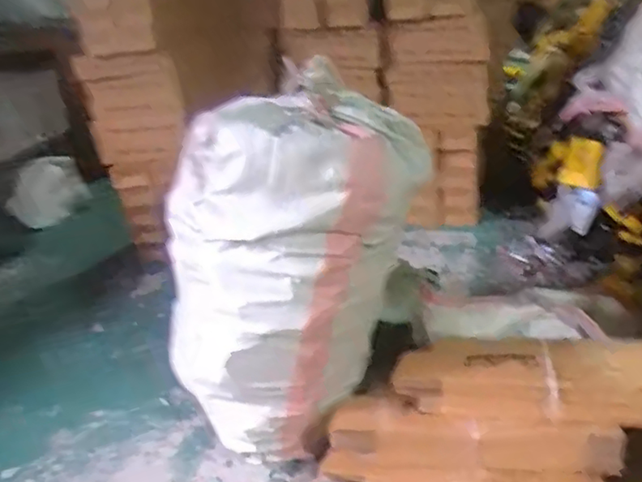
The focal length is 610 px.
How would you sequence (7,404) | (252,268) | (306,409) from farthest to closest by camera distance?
1. (7,404)
2. (306,409)
3. (252,268)

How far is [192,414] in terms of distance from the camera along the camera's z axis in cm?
149.2

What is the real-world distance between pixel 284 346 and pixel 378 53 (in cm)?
147.3

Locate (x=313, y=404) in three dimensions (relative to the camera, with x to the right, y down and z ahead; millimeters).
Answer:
(-15, 316, 1179)

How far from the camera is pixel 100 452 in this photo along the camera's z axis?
141.0cm

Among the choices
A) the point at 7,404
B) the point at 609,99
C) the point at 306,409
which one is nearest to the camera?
the point at 306,409

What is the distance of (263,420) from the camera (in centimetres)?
116.6

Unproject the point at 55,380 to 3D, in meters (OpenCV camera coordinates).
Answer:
(-0.762, 0.402, 1.751)

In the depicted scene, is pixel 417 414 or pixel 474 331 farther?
pixel 474 331

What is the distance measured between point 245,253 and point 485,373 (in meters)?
0.472

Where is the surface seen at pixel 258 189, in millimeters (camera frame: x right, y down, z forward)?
(-101, -82, 976)

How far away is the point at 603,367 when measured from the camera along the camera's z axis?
999 mm

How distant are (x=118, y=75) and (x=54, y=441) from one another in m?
1.292

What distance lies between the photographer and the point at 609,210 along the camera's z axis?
177.8cm

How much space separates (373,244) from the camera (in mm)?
1017

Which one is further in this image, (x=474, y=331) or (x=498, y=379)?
(x=474, y=331)

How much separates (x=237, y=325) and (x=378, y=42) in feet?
4.824

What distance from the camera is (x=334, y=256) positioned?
1.010 meters

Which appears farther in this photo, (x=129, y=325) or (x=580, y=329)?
(x=129, y=325)

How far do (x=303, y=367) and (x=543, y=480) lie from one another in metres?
0.450

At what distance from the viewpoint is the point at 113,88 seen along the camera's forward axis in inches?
88.19

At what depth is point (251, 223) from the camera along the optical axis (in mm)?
999

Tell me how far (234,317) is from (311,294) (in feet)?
0.452
